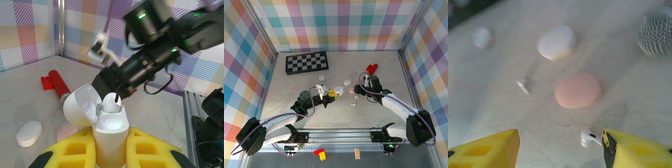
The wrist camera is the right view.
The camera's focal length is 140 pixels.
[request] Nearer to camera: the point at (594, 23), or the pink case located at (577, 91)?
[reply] pink case located at (577, 91)
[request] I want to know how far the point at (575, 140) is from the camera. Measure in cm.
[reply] 18.8
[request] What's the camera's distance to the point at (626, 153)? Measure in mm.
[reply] 61
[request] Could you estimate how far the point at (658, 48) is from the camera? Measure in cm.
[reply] 13.8
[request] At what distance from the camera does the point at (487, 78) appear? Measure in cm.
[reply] 30.4
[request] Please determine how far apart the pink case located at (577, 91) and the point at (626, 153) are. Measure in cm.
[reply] 11.3
